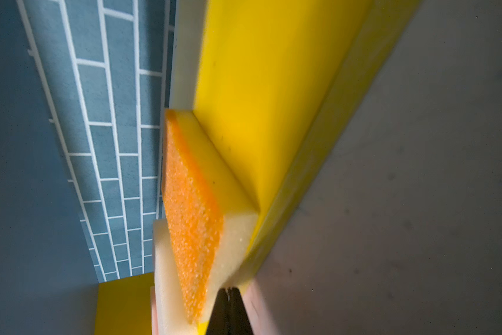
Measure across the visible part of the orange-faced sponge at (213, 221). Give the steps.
Physical size ~ 10.1 cm
Opposite edges: (192, 112), (225, 283)
Apparent size = sqrt((225 - 192)**2 + (283 - 112)**2) = 174 px
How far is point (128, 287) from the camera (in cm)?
39.7
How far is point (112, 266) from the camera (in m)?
0.658
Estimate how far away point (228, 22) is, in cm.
8.9
